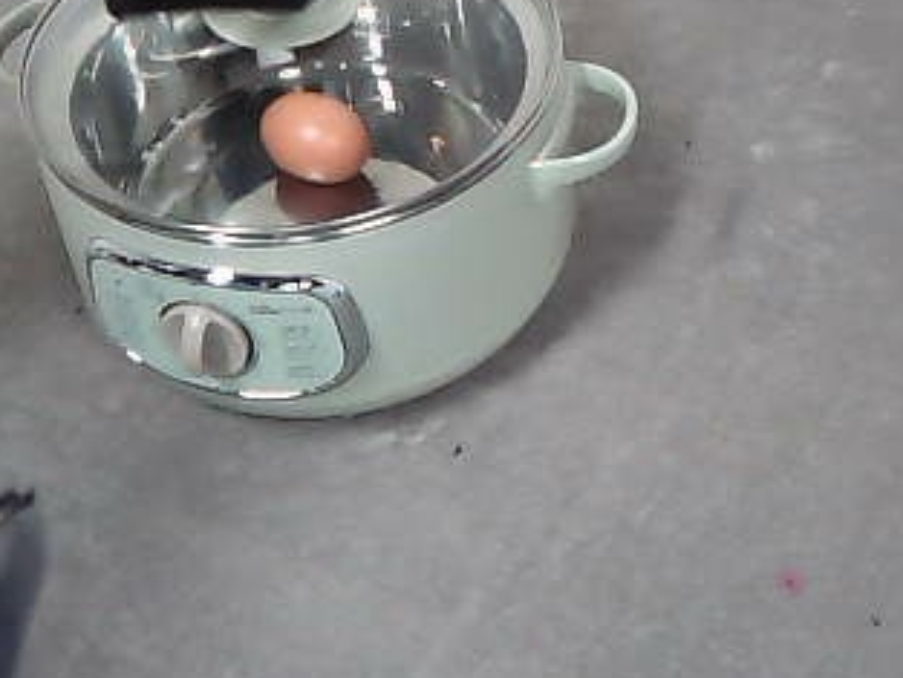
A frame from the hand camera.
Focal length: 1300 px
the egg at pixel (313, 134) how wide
51 millimeters.
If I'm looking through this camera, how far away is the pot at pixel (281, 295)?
517 millimeters.
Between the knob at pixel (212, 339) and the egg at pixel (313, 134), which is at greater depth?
The egg.
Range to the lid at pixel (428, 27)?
638 millimeters.
